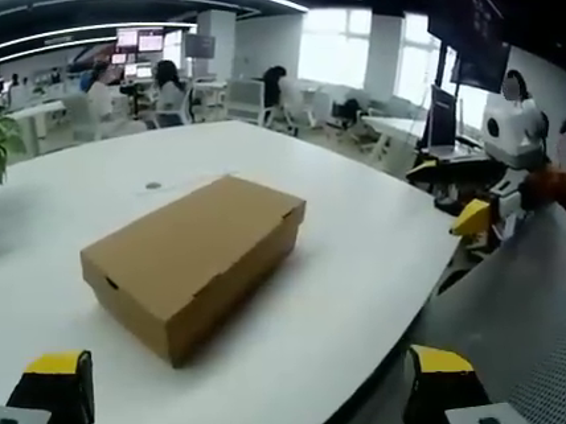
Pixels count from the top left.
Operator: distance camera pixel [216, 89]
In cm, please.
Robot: roughly 368.5 cm
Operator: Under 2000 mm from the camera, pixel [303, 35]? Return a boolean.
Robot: false
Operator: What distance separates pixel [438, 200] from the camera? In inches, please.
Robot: roughly 30.5 in
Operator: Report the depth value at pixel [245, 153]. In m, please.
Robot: roughly 0.906 m
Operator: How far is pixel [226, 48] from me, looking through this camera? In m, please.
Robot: roughly 5.777 m
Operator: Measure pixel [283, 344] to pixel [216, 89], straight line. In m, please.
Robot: roughly 3.996 m
